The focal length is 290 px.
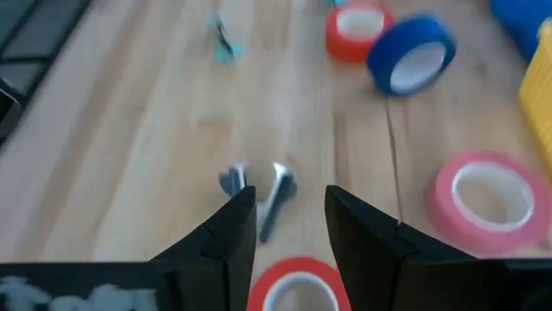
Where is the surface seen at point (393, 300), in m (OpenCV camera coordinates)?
(0.027, 0.033, 0.067)

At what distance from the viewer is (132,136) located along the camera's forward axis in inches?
10.53

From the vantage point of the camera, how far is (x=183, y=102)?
0.922 feet

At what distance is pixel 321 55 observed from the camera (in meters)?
0.29

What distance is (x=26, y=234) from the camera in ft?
0.76

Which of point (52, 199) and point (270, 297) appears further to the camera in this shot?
point (52, 199)

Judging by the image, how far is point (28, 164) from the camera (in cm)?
26.6

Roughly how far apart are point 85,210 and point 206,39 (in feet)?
0.69

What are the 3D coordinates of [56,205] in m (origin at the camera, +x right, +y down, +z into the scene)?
(-0.185, 0.042, 0.241)

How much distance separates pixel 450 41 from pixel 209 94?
0.20m

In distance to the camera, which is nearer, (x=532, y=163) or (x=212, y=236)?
(x=212, y=236)

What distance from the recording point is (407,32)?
0.685 feet

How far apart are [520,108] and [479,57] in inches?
2.37

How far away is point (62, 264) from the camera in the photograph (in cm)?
3.5

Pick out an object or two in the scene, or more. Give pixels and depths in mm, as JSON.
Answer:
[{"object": "red roll", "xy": [298, 293], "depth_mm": 186}, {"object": "remover", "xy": [276, 201], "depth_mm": 201}, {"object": "blue roll", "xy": [411, 54], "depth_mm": 212}]

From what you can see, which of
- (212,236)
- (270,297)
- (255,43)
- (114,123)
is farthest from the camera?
(255,43)

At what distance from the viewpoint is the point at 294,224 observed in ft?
0.69

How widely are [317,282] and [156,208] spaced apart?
0.14 meters
